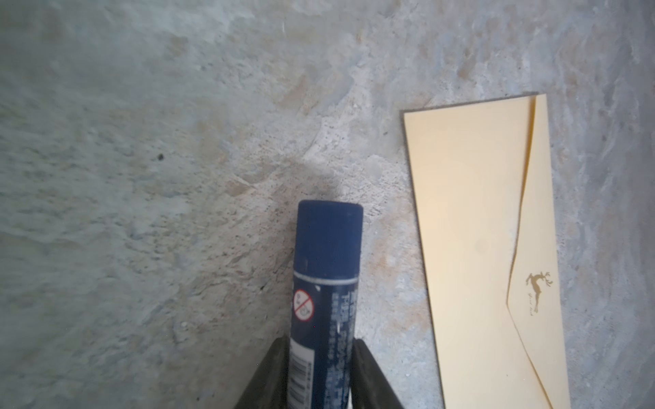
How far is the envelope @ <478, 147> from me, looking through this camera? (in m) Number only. 0.129
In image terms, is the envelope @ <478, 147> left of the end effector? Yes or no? no
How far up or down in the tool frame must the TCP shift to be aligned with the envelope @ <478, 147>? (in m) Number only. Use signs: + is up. 0.063
